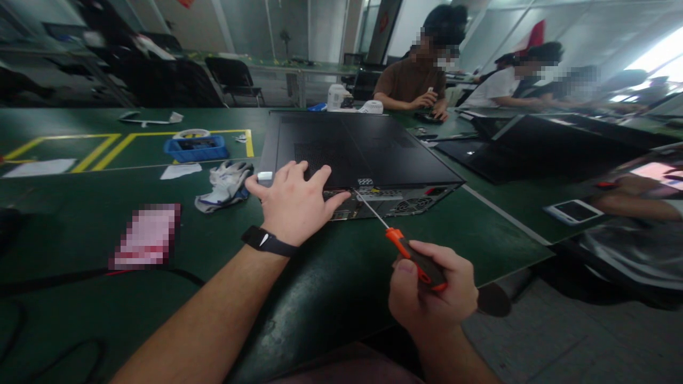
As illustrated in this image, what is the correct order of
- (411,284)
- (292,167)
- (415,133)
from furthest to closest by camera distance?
(415,133) > (292,167) > (411,284)

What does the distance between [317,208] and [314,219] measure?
19 mm

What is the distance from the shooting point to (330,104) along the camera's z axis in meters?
0.908

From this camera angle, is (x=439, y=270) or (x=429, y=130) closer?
(x=439, y=270)

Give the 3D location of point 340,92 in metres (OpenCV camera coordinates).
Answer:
(0.032, -0.679, 0.860)

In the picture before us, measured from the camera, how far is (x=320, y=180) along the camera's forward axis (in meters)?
0.239

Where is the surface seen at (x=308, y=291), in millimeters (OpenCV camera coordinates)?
(-43, 223, 285)

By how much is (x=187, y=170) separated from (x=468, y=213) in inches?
31.50

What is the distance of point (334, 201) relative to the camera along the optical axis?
0.854 feet

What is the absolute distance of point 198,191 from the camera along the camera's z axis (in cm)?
41.6

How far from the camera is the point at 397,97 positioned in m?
1.133

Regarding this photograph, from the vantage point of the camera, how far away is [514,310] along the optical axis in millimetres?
883

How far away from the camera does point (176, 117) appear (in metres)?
0.698

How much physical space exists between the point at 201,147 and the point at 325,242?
1.860ft

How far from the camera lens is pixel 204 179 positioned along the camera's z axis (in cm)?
45.8

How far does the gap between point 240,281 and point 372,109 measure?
77.5cm

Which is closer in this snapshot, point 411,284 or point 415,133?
point 411,284

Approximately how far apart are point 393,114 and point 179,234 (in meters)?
1.247

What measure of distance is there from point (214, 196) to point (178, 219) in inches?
3.60

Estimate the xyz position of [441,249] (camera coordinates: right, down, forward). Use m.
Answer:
(0.104, 0.073, 0.162)

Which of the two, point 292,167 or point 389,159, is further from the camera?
point 389,159

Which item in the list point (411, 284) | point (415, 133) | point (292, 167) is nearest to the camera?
point (411, 284)

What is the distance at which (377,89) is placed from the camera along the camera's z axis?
3.761 feet
